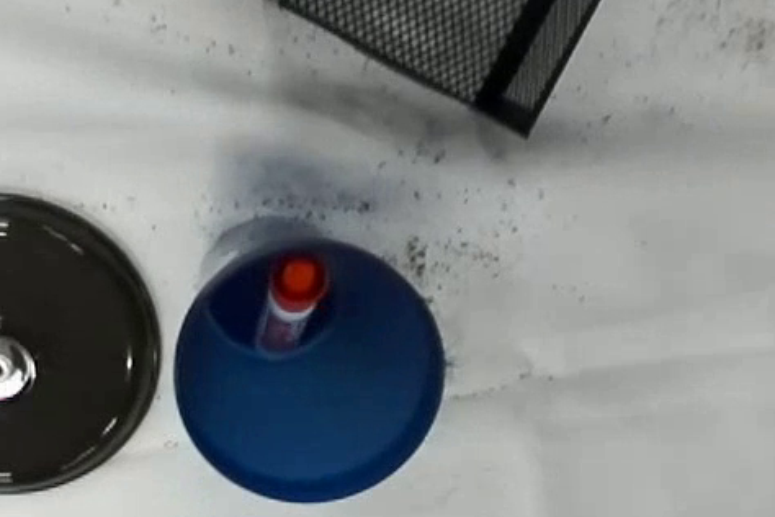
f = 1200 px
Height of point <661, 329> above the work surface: 0.0 inches
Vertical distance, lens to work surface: 18.4 inches
